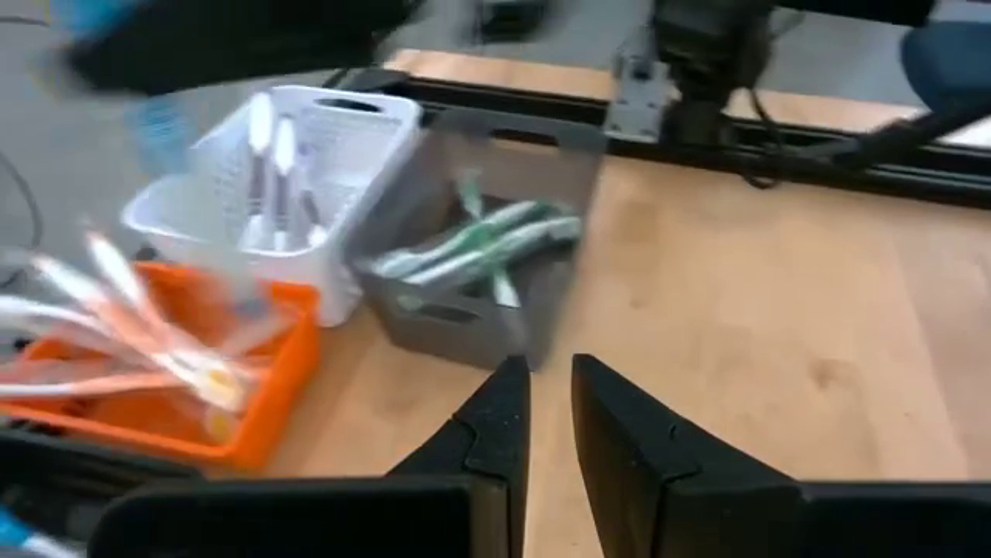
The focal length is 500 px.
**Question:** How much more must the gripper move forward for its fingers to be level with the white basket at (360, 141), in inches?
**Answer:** 14 in

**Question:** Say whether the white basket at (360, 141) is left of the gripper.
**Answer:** yes

